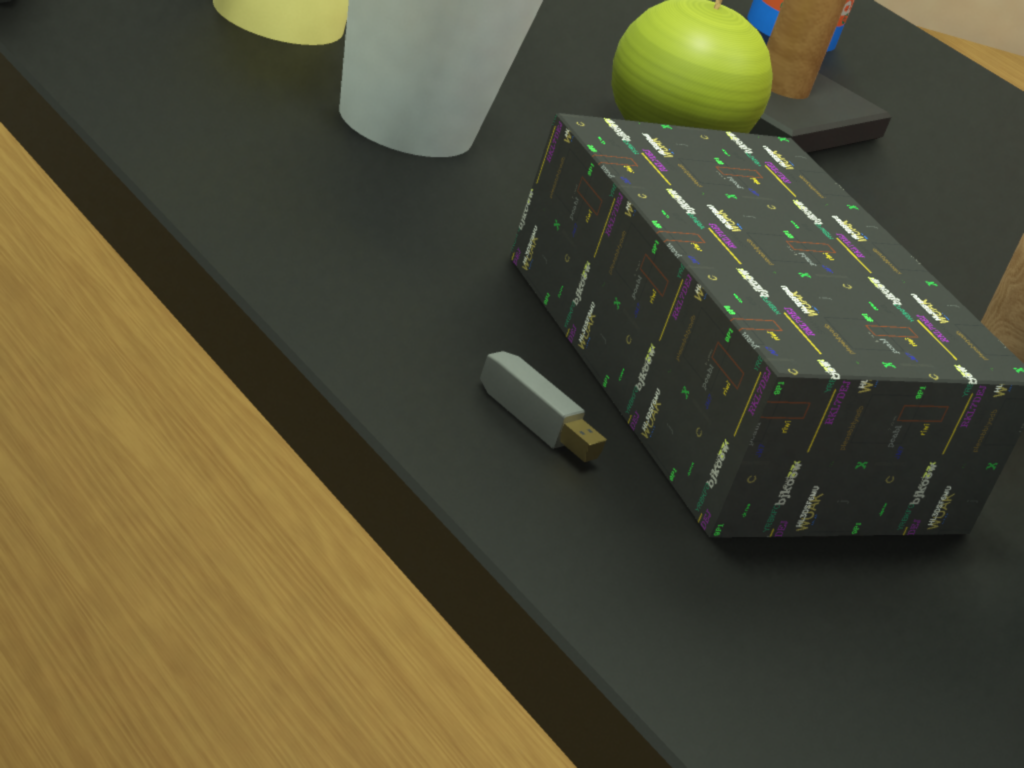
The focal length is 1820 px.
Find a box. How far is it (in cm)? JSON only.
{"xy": [766, 334], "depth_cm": 54.7}
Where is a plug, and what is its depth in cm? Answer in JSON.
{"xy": [540, 405], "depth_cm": 57.6}
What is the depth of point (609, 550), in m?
0.537
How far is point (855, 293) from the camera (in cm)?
59.1
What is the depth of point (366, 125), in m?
0.735
